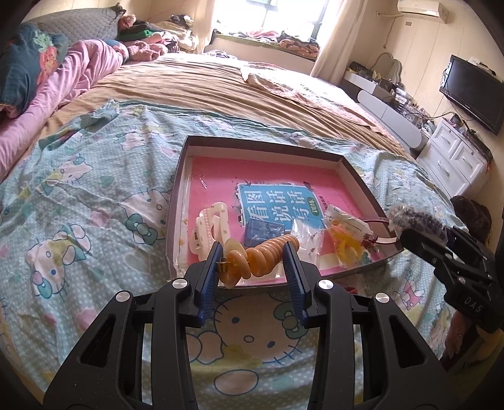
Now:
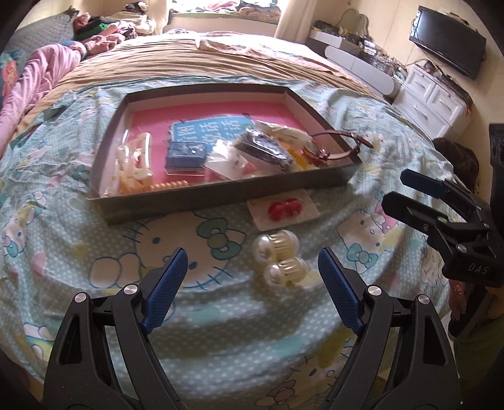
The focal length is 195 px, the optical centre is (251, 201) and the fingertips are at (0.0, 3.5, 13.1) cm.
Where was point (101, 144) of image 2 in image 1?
[170, 200]
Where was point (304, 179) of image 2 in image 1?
[361, 269]
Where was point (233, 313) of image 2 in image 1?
[303, 381]
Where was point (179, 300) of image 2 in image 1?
[262, 374]
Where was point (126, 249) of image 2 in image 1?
[206, 327]
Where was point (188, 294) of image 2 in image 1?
[269, 369]
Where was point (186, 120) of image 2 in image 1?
[252, 183]
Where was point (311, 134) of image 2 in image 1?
[367, 220]
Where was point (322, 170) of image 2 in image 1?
[376, 262]
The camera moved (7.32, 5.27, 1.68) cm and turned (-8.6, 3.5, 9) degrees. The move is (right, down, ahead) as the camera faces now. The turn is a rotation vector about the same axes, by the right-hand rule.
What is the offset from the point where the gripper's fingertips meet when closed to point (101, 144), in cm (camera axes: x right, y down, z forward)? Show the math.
In image 1: (170, 200)
Lens distortion: too large to triangulate
Depth by eye ≈ 16.0 cm
Right of the camera ≈ -16.5 cm
Down from the camera ≈ -6.2 cm
Offset = (right, down, depth) - fingertips = (-16.5, -6.2, 16.0) - (0.0, 3.5, 13.1) = (-16.5, -9.7, 2.9) cm
If I closed now, would that point be between the fingertips? no
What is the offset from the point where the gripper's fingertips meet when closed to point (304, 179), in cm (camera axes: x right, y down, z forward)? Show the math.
In image 1: (361, 269)
Lens distortion: too large to triangulate
Depth by eye ≈ 19.4 cm
Right of the camera ≈ 5.5 cm
Down from the camera ≈ -2.3 cm
Offset = (right, down, depth) - fingertips = (5.5, -2.3, 19.4) - (0.0, 3.5, 13.1) = (5.5, -5.8, 6.3) cm
If I closed now, would that point be between the fingertips? no
